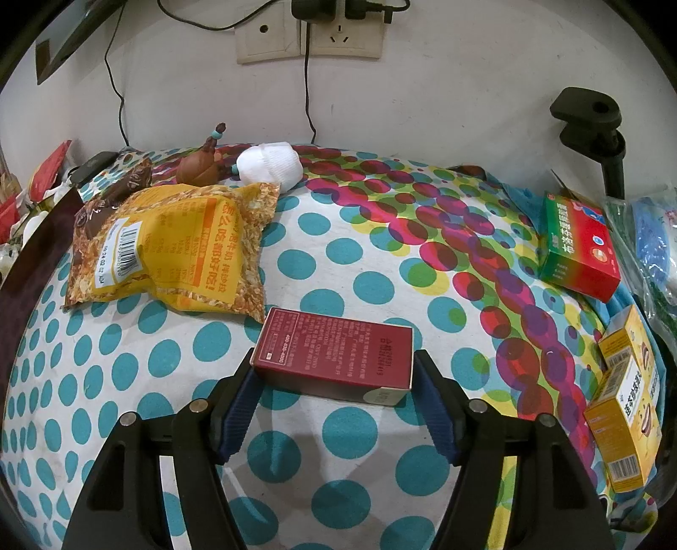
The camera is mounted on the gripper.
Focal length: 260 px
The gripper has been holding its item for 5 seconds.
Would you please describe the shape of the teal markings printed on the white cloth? The teal markings are round dots.
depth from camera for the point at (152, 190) 5.3 inches
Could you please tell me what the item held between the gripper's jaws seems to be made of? Thin cardboard
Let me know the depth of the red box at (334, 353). 3.9 inches
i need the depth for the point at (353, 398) 4.2 inches
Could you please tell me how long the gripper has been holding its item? It has been holding its item for 5 seconds.
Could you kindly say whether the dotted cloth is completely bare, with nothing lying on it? No, there are several items lying on it.
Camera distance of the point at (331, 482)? 3.5 inches
